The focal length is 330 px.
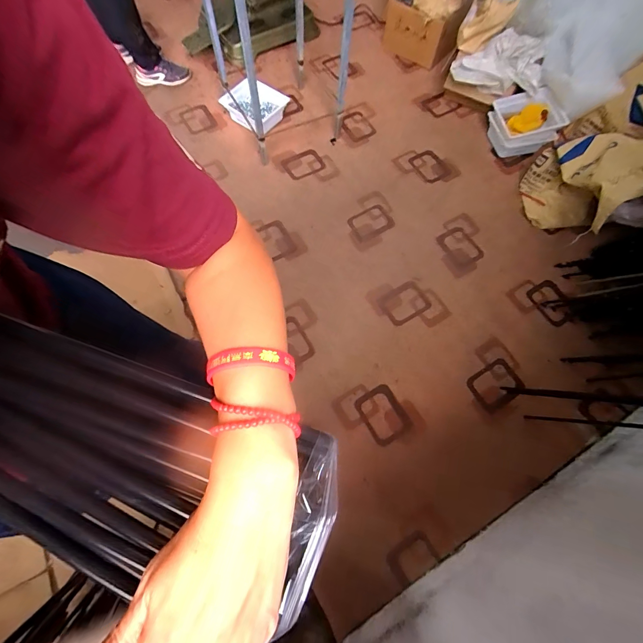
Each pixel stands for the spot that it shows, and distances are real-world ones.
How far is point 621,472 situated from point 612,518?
0.609 ft

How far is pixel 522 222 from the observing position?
4.708 ft

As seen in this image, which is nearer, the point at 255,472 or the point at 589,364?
the point at 255,472

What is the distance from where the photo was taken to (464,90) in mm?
1513

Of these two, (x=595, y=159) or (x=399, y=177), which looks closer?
(x=595, y=159)

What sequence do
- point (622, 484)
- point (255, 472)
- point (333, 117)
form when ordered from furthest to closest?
point (333, 117) > point (622, 484) > point (255, 472)

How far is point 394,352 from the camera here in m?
1.227

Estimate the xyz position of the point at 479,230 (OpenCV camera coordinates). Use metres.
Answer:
(0.669, -0.386, 1.395)

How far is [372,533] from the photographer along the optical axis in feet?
3.310

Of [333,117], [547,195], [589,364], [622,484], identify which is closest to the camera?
[622,484]

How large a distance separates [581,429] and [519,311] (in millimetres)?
454

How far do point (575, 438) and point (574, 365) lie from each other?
0.259 m

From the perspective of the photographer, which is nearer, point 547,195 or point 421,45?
point 547,195

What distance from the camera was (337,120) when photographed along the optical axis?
161.9 cm

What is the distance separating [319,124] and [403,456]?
1.442 meters

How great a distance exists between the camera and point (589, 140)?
124.1 centimetres

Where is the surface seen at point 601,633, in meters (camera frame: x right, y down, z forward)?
(0.443, 0.493, 0.521)

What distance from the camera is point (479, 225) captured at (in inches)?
55.31

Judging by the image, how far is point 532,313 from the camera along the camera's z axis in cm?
129.1

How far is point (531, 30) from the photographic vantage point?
1416 mm

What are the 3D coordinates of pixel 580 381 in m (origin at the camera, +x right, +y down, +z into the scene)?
(0.938, 0.218, 1.194)

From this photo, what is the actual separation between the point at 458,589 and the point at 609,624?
378mm
